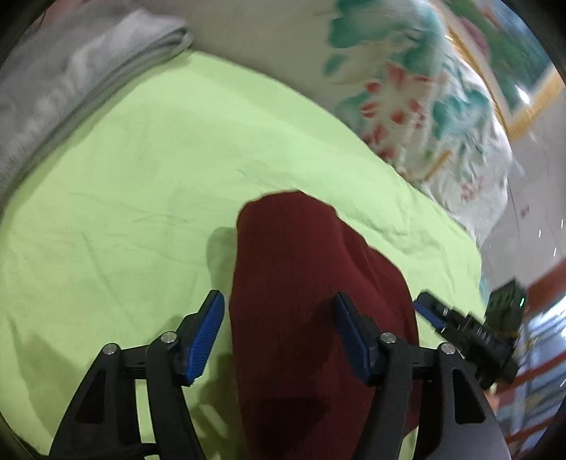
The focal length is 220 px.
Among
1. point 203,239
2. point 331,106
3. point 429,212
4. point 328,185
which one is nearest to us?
point 203,239

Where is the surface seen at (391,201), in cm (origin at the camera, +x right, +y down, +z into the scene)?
(22.4, -7.8, 39.9)

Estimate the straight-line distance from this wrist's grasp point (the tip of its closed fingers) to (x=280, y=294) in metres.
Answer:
0.002

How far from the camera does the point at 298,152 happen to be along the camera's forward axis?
0.296 metres

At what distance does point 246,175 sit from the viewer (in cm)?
23.4

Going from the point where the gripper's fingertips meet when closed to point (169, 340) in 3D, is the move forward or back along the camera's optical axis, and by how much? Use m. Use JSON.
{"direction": "back", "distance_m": 0.059}

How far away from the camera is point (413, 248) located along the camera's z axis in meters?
0.393

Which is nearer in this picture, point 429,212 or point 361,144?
point 361,144

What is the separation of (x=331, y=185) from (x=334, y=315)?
231 mm

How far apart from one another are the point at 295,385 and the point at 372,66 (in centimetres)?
47.7

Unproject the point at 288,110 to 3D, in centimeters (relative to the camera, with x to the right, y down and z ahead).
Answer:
(1.3, -21.5, 32.1)

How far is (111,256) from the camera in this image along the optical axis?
0.137 metres

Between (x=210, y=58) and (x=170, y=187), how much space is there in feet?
0.951

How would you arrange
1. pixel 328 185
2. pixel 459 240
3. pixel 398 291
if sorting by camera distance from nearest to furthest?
1. pixel 398 291
2. pixel 328 185
3. pixel 459 240

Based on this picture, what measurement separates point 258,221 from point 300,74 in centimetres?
35.0

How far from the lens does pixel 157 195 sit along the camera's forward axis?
17.6 centimetres

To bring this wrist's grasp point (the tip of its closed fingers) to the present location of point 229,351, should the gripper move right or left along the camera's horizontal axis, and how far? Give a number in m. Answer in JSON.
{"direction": "left", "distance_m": 0.041}

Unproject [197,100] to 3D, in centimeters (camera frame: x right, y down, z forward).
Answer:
(-11.0, -18.6, 23.7)

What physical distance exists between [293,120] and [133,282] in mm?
318

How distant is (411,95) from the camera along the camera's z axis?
0.318m

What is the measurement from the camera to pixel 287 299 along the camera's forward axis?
129 millimetres

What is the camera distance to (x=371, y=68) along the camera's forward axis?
0.963 feet

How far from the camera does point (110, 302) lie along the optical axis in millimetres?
125

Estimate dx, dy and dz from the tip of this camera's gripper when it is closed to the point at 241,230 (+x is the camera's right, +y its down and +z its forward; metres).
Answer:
(-0.031, -0.042, 0.042)

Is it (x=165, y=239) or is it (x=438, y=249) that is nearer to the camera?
(x=165, y=239)

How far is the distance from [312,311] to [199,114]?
257mm

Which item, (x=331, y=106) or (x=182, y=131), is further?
(x=331, y=106)
